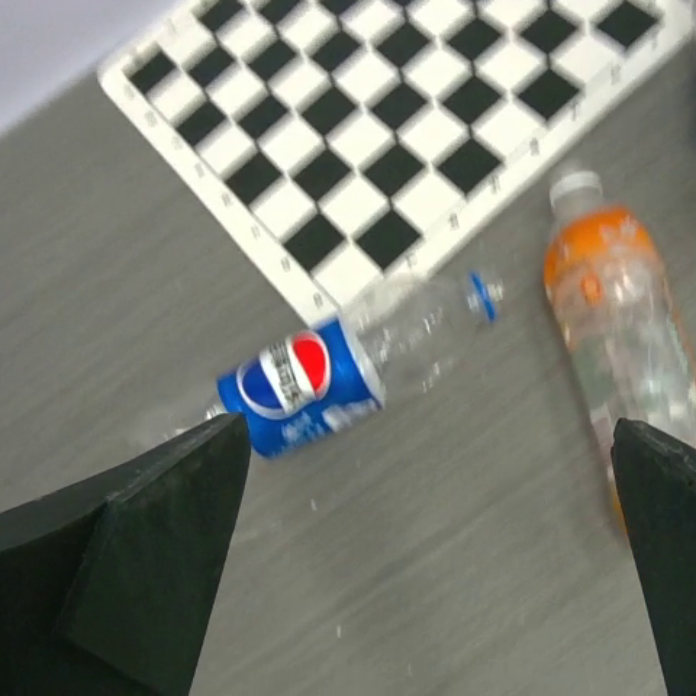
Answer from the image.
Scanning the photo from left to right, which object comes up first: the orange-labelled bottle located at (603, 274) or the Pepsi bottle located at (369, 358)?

the Pepsi bottle

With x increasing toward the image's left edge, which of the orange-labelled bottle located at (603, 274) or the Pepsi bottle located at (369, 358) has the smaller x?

the orange-labelled bottle

